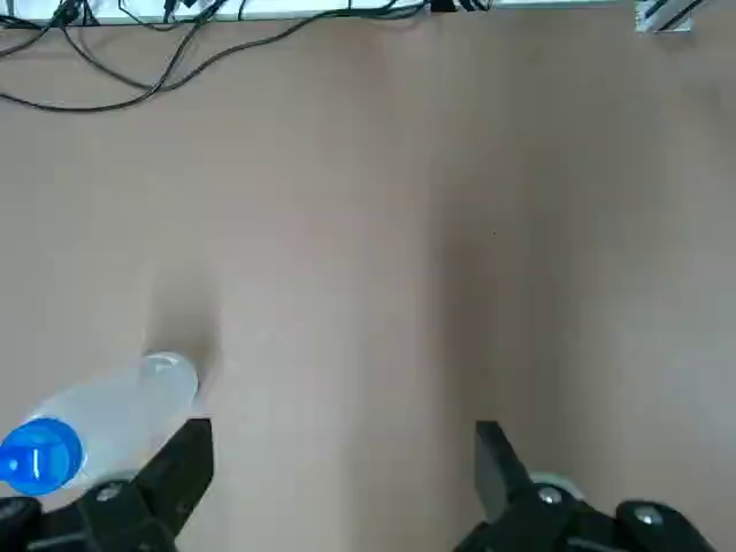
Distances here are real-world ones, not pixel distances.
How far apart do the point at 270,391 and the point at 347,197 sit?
0.285 meters

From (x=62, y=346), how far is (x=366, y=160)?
0.488m

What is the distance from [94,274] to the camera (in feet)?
1.981

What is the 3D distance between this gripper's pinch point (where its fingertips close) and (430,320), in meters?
0.461

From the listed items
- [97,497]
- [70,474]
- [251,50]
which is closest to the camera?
[97,497]

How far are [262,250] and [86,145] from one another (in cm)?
27.7

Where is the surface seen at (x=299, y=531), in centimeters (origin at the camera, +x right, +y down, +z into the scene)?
(-9.8, 34.7, 61.6)

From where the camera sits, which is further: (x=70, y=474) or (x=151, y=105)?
(x=151, y=105)

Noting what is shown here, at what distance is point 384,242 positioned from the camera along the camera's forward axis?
60.4cm

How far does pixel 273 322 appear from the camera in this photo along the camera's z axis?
1.993ft

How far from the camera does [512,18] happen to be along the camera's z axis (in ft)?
1.939

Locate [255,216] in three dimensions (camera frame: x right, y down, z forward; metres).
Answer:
(-0.154, -0.088, 0.601)

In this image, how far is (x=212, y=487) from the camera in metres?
0.614

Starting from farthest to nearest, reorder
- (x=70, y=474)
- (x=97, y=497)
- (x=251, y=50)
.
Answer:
(x=251, y=50)
(x=70, y=474)
(x=97, y=497)

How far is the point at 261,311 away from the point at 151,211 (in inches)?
7.93

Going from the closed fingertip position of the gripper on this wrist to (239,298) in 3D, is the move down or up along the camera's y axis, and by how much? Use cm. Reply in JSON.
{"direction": "up", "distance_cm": 2.9}

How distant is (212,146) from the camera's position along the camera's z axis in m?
0.597

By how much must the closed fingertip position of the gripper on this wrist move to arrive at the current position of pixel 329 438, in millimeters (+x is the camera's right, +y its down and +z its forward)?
(-47, 165, 457)

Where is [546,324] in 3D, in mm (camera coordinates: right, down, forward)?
(241, 58, 607)

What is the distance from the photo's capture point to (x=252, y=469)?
2.015 ft

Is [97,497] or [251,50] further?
[251,50]

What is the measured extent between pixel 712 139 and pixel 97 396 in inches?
31.87

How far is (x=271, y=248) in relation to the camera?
60.3cm

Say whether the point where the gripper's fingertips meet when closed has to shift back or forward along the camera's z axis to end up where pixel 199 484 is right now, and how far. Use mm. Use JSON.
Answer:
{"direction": "back", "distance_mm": 25}

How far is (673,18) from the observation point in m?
0.563

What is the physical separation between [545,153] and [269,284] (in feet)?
1.353
